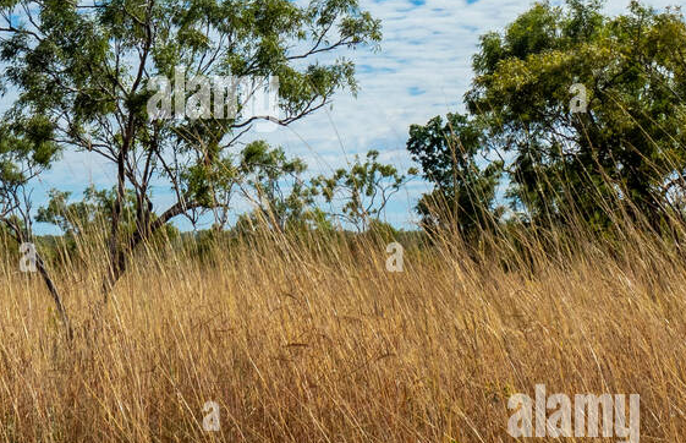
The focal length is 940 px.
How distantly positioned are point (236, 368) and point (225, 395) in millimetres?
202

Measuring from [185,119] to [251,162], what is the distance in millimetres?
1531

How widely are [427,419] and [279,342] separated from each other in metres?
1.21

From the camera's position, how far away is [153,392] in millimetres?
5195

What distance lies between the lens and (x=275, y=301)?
5.52 metres

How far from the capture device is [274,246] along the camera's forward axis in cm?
560

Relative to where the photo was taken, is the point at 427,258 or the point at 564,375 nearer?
the point at 564,375

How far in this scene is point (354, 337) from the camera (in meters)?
4.93

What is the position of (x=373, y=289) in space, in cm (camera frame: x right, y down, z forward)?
(17, 39, 564)

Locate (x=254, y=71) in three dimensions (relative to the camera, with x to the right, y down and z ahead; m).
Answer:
(-1.17, -1.98, 12.22)

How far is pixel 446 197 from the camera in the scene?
6415 millimetres

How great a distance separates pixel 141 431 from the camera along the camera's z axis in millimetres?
4679

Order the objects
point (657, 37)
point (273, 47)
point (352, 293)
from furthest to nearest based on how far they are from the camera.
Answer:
point (657, 37) > point (273, 47) > point (352, 293)

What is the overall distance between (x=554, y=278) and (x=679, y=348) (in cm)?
95

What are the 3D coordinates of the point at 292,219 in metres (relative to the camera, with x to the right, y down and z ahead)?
(-0.32, -0.01, 5.91)

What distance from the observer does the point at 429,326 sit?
16.9ft

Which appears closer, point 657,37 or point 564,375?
point 564,375

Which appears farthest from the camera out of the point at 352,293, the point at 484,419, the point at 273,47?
the point at 273,47

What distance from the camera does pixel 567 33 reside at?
2151 cm

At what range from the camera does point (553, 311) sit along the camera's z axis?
5.36m

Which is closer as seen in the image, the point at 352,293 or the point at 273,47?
the point at 352,293

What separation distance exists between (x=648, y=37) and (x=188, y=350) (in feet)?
50.5

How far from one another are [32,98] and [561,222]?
6791 mm
